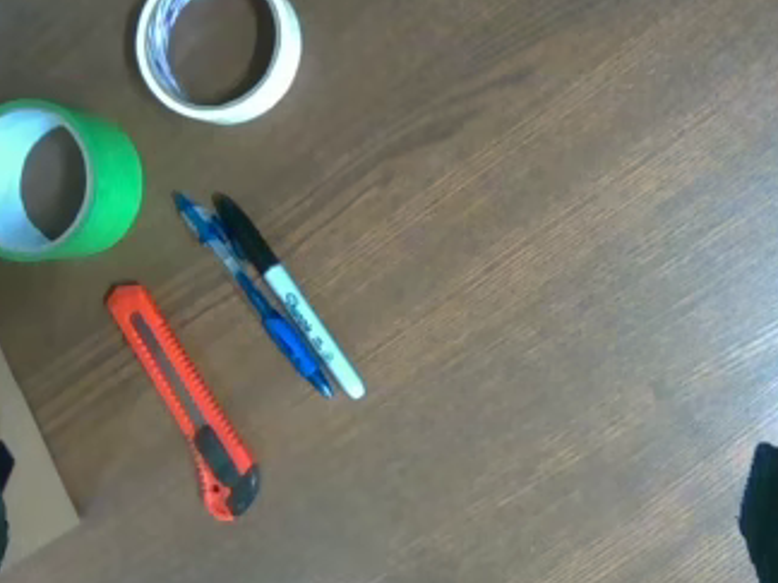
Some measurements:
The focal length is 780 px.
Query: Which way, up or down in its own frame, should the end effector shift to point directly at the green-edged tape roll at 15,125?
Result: Move down.
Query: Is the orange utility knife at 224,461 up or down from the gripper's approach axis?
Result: The gripper should go down.
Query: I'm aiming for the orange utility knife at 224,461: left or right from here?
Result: Left, I think.
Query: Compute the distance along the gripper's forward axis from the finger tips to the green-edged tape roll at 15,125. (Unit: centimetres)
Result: Still 35.2 cm.
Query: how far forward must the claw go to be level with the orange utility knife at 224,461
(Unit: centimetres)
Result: 26.7 cm in the pointing direction.
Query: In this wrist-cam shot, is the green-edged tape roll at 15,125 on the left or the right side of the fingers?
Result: The green-edged tape roll at 15,125? left.
